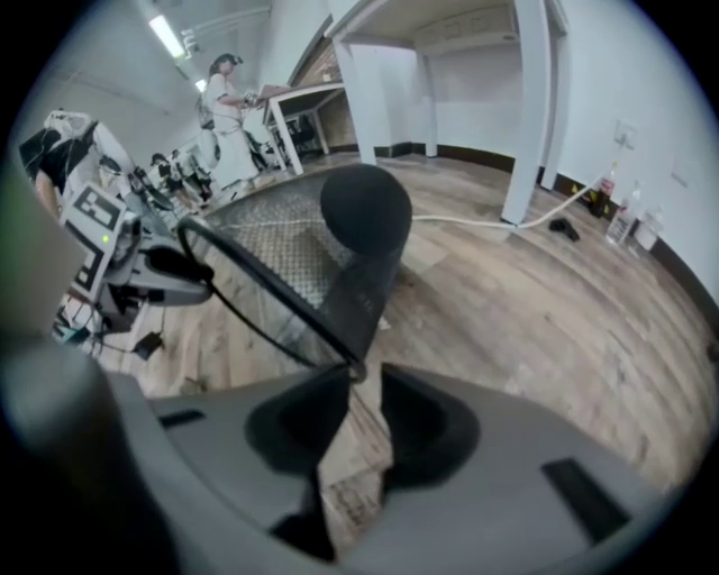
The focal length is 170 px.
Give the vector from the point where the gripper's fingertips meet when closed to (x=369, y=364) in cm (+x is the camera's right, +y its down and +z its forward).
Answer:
(1.8, 6.2, 11.8)

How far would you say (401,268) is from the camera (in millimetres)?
332

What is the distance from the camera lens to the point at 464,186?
54.8 cm

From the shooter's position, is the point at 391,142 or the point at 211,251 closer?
the point at 211,251

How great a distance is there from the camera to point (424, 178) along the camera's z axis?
0.67 meters

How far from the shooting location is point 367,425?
171 mm

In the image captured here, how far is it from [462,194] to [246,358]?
76.5 centimetres

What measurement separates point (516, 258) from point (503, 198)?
0.34 metres

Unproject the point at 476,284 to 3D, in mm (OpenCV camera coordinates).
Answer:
(207, 2, 269)

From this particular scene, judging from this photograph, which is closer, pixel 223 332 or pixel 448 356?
pixel 448 356

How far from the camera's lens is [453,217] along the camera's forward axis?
421 mm

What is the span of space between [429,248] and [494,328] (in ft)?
0.69

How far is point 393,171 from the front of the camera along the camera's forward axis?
32.28 inches

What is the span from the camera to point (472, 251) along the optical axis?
0.32 meters

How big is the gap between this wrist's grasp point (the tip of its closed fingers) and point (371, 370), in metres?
0.13

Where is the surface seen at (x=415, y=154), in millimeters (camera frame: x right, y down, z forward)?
(405, -978, 1067)

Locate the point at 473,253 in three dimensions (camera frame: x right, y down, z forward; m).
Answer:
(0.239, -0.064, 0.320)

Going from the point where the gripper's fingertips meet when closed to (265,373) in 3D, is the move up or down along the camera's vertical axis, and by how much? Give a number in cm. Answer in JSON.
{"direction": "down", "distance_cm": 9.7}

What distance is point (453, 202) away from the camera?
0.48 m

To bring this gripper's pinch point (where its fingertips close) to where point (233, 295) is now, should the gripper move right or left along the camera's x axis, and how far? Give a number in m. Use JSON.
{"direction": "left", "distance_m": 0.340}

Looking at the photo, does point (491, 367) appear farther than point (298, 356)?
No

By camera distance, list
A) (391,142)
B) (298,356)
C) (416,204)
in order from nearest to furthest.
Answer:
1. (298,356)
2. (416,204)
3. (391,142)

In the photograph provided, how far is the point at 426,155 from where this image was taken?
0.98m

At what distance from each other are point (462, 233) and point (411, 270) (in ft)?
0.60

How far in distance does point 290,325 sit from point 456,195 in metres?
0.64

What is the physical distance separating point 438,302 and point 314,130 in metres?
3.42

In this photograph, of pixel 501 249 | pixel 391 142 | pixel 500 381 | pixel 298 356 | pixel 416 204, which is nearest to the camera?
pixel 500 381
